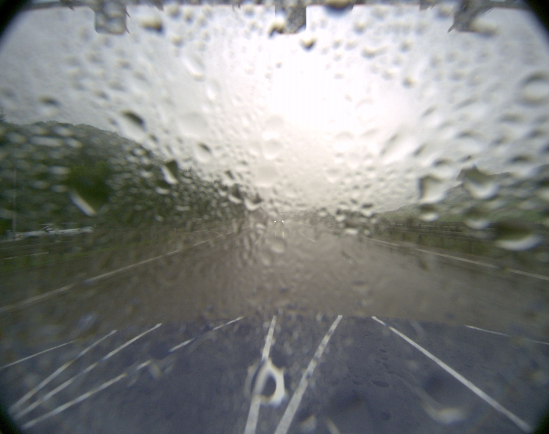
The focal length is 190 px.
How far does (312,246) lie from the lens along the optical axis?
35.3ft

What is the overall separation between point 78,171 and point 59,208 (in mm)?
8285

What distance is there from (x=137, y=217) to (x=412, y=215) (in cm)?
6326

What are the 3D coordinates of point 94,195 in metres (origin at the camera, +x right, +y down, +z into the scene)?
(-35.54, -4.59, 37.94)

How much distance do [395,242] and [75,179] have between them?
53104 mm

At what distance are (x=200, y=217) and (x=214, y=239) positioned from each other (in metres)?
34.6

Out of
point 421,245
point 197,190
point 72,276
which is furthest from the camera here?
point 197,190

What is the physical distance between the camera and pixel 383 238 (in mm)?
13526

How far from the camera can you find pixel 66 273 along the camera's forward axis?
6502mm

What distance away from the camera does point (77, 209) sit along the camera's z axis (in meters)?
39.6

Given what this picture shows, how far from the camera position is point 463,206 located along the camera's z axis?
7568 mm

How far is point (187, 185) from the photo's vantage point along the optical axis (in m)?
48.9

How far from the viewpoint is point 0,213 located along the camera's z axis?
1516cm

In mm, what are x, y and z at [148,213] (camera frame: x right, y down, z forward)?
(-25750, -1202, 39183)

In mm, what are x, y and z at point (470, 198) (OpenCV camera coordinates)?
(7567, -810, 7479)

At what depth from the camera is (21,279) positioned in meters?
6.20

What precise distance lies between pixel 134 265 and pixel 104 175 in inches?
1808

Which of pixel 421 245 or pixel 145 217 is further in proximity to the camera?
pixel 145 217

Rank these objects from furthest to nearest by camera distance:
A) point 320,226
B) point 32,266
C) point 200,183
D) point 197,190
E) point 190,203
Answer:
point 200,183, point 197,190, point 190,203, point 320,226, point 32,266

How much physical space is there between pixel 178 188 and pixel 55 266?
44578 mm

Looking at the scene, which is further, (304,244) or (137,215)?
(137,215)

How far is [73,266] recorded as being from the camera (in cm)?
784

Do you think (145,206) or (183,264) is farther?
(145,206)
